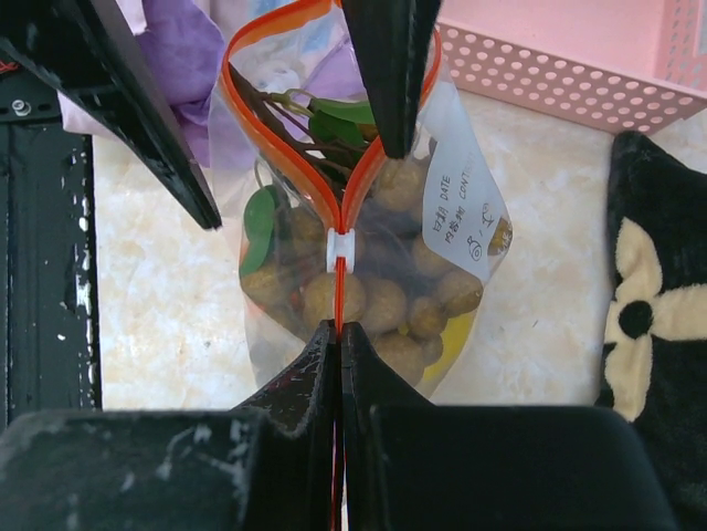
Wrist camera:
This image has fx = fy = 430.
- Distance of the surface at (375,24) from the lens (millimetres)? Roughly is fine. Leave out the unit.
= 106
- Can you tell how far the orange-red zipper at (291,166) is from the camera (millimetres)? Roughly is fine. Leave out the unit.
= 161
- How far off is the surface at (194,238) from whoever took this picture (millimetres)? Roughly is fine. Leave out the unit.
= 368
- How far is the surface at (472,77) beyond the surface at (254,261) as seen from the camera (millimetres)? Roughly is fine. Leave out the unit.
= 184
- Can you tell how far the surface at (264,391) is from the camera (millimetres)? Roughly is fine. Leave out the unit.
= 87
